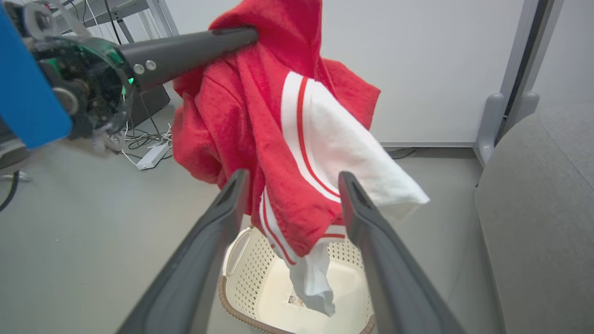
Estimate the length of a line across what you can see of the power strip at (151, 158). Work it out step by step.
Physical span ~ 19.9 cm
Edge pixels: (140, 170), (167, 143)
Span in the image = sqrt((167 - 140)**2 + (170 - 143)**2) = 38 px
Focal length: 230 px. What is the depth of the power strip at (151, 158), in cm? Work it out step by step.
Distance = focal length * physical span / span in the image = 230 * 19.9 / 38 = 120.4 cm
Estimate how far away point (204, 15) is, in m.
0.702
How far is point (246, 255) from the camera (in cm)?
50.9
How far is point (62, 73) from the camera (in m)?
0.087
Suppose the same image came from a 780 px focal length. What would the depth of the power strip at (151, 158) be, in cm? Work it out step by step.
Distance = focal length * physical span / span in the image = 780 * 19.9 / 38 = 408.5 cm
